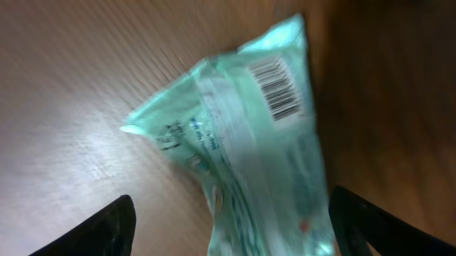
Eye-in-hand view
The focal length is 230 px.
Which direction along each gripper axis, and how far, to get the fingertips on the pale green packet (cm)? Positive means right and down and forward.
[+0.1, -2.7, +3.1]
